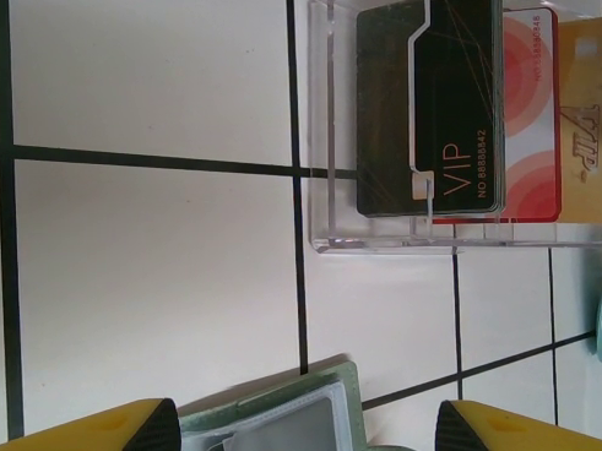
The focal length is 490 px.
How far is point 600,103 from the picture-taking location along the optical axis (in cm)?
20.2

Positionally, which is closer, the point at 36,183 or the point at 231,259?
the point at 36,183

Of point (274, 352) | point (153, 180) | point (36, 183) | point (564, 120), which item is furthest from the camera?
point (564, 120)

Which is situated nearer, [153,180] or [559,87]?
[153,180]

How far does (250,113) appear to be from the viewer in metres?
0.182

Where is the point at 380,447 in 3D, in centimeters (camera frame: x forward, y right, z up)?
(20.5, 3.5, -9.6)

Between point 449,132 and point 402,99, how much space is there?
2.3cm

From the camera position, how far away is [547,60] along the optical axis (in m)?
0.199

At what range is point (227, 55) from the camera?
0.178m

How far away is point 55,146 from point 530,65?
17.5 centimetres

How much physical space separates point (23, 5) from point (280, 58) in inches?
3.47

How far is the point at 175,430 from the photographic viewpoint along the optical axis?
0.091 m

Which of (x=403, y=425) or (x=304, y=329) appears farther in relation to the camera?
(x=403, y=425)

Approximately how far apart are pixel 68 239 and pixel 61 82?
46 mm

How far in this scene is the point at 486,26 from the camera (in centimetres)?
18.4

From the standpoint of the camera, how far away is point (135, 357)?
0.151 meters

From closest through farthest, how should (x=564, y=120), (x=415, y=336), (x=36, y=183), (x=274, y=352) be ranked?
1. (x=36, y=183)
2. (x=274, y=352)
3. (x=564, y=120)
4. (x=415, y=336)

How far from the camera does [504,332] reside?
275 mm

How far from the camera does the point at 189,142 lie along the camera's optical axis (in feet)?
0.547

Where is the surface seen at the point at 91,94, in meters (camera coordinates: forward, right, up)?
(0.149, -0.064, 0.040)

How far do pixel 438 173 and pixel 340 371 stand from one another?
0.088 m

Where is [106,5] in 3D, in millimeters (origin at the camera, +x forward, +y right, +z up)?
(153, -61, 69)

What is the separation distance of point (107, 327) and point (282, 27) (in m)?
0.130
